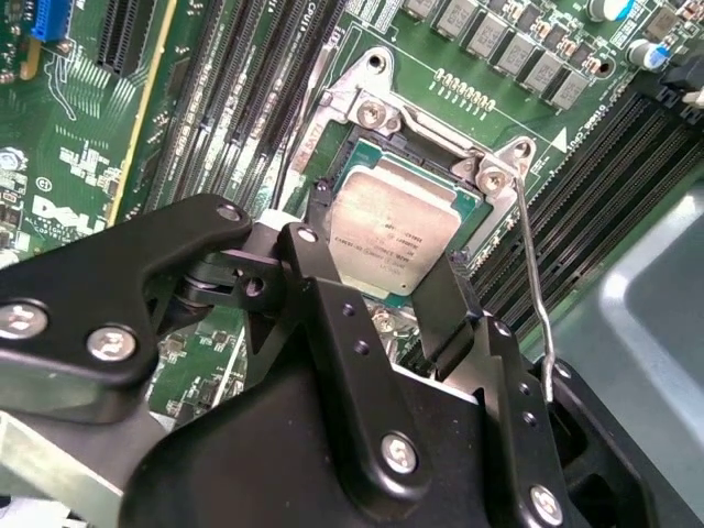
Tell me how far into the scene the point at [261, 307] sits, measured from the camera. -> 4 inches
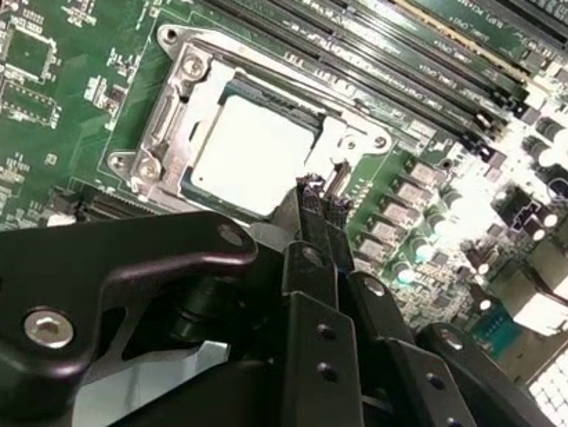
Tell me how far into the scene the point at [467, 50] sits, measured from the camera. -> 8 inches
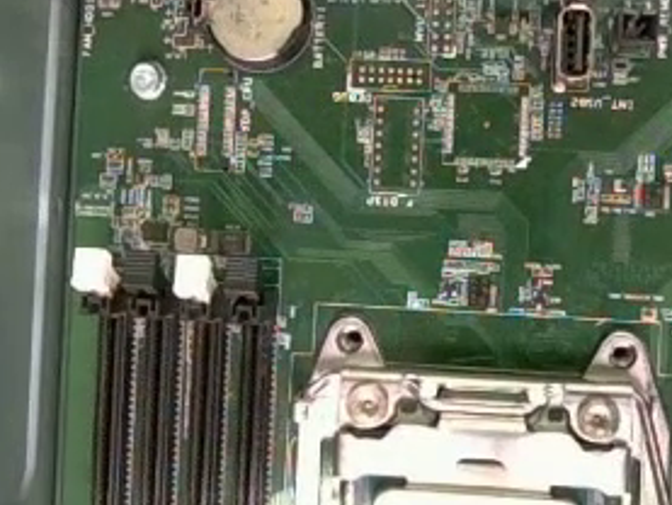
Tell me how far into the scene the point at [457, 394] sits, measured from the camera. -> 8 inches
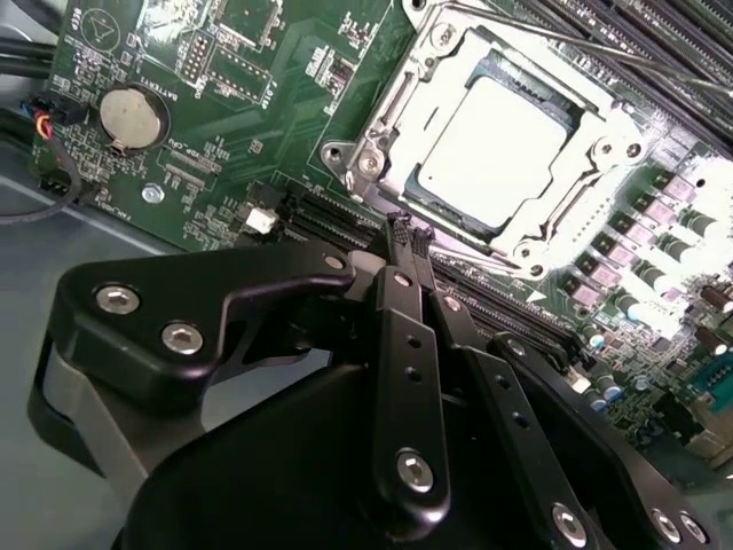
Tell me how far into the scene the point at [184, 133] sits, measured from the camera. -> 6 inches
